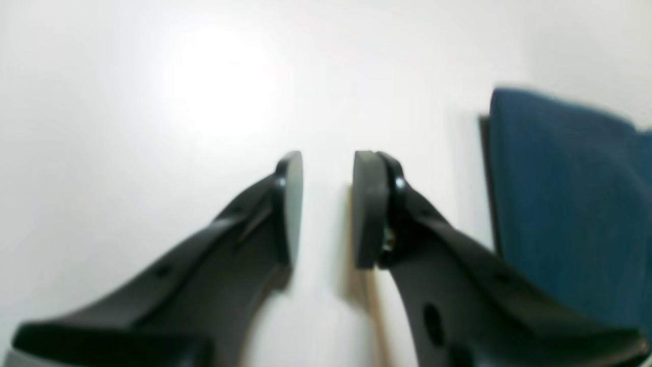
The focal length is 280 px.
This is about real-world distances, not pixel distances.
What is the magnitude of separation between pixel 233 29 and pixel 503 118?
15.5cm

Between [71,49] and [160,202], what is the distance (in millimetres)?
74

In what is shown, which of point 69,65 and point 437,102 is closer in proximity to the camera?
point 69,65

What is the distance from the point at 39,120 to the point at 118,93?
1.12 inches

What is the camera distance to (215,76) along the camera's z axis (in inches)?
5.07

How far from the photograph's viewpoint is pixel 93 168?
0.345 ft

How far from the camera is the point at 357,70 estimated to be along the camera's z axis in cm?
15.5

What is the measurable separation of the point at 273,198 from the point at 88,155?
0.079 metres

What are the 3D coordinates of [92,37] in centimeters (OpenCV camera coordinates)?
(-10.2, -6.4, 11.6)

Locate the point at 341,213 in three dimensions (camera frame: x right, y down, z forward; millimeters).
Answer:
(5, 13, 132)

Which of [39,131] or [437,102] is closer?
[39,131]

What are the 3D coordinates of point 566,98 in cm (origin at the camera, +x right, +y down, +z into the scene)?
(18.0, -6.7, 20.9)

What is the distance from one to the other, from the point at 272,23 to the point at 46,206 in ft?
0.415

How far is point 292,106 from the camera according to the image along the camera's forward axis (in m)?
0.137

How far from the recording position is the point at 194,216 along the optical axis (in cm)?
11.2

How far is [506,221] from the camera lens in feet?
0.495

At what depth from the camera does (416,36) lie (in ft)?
0.579

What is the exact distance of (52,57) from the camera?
0.359 feet

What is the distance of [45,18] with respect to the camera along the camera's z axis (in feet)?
0.367

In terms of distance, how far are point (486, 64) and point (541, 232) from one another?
11.7 centimetres

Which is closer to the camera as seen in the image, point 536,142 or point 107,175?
point 107,175
